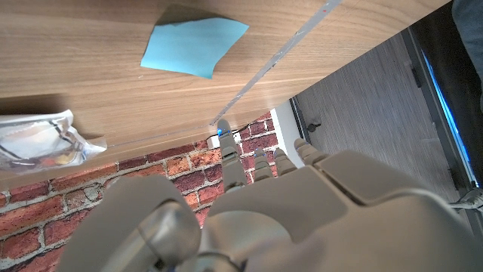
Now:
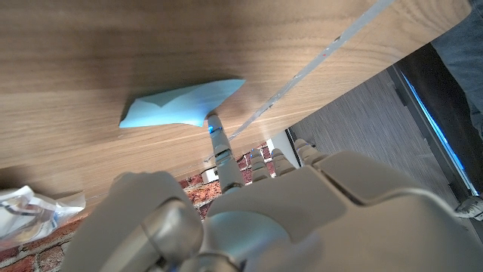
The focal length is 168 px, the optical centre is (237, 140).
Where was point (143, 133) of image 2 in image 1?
[158, 77]
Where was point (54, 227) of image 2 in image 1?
[84, 159]
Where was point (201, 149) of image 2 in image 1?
[207, 108]
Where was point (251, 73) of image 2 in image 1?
[255, 23]
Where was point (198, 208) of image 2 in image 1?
[203, 171]
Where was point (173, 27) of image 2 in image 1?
out of view
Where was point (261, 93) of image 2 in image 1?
[264, 48]
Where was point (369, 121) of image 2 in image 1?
[379, 102]
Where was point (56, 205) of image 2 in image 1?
[85, 141]
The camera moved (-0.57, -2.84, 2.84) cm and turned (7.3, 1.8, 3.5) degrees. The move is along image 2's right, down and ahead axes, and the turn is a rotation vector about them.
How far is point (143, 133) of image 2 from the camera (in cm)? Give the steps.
Same point in image 1: (158, 77)
Lens distortion: small, but non-square pixels can throw off triangulation
Depth ≈ 16.2 cm
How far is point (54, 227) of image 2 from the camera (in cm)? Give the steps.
Same point in image 1: (84, 159)
Lens distortion: small, but non-square pixels can throw off triangulation
Depth ≈ 21.5 cm
